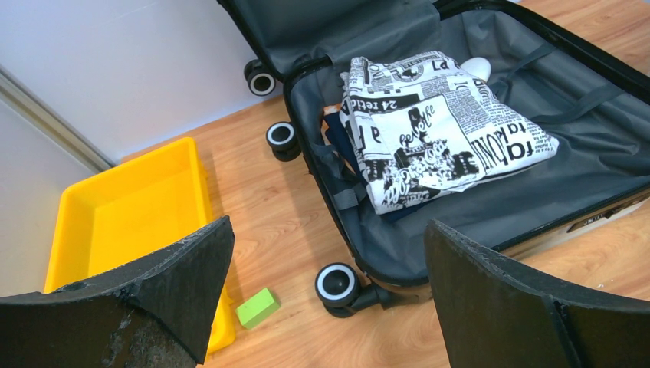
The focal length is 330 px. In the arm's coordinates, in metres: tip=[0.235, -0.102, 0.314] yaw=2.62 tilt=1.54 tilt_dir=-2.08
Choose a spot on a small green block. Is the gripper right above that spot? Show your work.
Small green block: at (260, 306)
Going straight down, the gripper lands at: (385, 355)
Error right in the picture ≈ -0.152 m
Error up in the picture ≈ 0.057 m
Picture right, in the arm's axes = (cos(yaw), sin(yaw)) = (cos(2.62), sin(2.62)) = (-0.867, 0.498)
Picture up, in the arm's axes = (-sin(yaw), cos(yaw)) = (-0.498, -0.867)
Move = error right × picture right + error up × picture up = -0.152 × (-0.867, 0.498) + 0.057 × (-0.498, -0.867) = (0.103, -0.125) m
New position = tip + move = (0.235, -0.102) + (0.103, -0.125) = (0.338, -0.227) m
Distance to move = √(0.103² + (-0.125)²) = 0.162 m
Lined up (within 0.02 m)? 0.162 ≥ 0.02, so no
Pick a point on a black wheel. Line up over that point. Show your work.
Black wheel: at (280, 133)
Going straight down, the gripper lands at: (385, 355)
Error right in the picture ≈ -0.144 m
Error up in the picture ≈ 0.341 m
Picture right, in the arm's axes = (cos(yaw), sin(yaw)) = (cos(2.62), sin(2.62)) = (-0.867, 0.498)
Picture up, in the arm's axes = (-sin(yaw), cos(yaw)) = (-0.498, -0.867)
Move = error right × picture right + error up × picture up = -0.144 × (-0.867, 0.498) + 0.341 × (-0.498, -0.867) = (-0.045, -0.367) m
New position = tip + move = (0.235, -0.102) + (-0.045, -0.367) = (0.190, -0.469) m
Distance to move = √((-0.045)² + (-0.367)²) = 0.370 m
Lined up before moving (within 0.02 m)? 0.370 ≥ 0.02, so no
